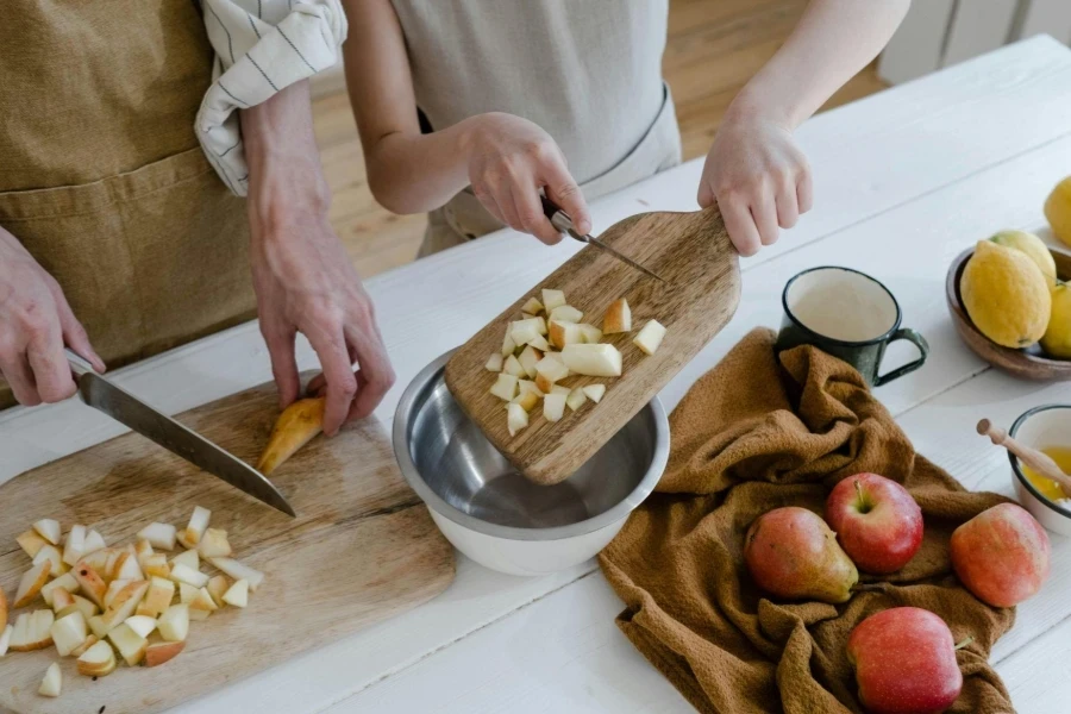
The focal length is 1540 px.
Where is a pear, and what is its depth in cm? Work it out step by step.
Pixel: (799, 557)
Opposite edges: (750, 527), (851, 589)
Span in pixels = √((851 - 750)² + (589 - 527)²) = 119 px
Real span ≈ 8.2 cm
Depth = focal length × real span / span in pixels = 1540 × 8.2 / 119 = 106.1 cm
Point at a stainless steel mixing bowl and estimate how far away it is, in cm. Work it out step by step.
Pixel: (511, 498)
Opposite edges: (396, 457), (637, 505)
Span in pixels = √((637 - 396)² + (505 - 457)²) = 246 px
Real span ≈ 18.0 cm
Depth = focal length × real span / span in pixels = 1540 × 18.0 / 246 = 112.7 cm
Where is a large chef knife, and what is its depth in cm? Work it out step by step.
Pixel: (171, 433)
Opposite edges: (67, 359), (295, 514)
Span in pixels = √((295 - 67)² + (514 - 359)²) = 276 px
Real span ≈ 19.9 cm
Depth = focal length × real span / span in pixels = 1540 × 19.9 / 276 = 111.0 cm
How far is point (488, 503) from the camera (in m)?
1.15
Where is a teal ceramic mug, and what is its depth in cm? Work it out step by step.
Pixel: (846, 320)
Opposite edges: (784, 288), (925, 359)
Span in pixels = √((925 - 784)² + (359 - 288)²) = 158 px
Real span ≈ 12.7 cm
Depth = focal length × real span / span in pixels = 1540 × 12.7 / 158 = 123.8 cm
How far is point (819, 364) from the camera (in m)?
1.17
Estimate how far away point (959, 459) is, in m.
1.18
